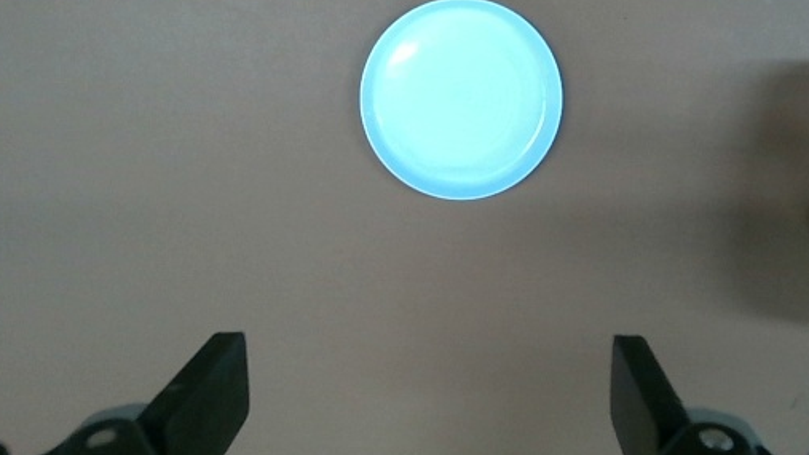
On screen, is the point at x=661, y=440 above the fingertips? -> no
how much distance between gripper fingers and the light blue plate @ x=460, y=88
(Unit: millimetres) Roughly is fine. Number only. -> 430
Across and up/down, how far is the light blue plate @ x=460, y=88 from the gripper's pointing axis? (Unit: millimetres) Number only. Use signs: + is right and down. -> [2, -70]
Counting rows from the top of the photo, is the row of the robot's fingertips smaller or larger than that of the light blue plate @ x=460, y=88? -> larger
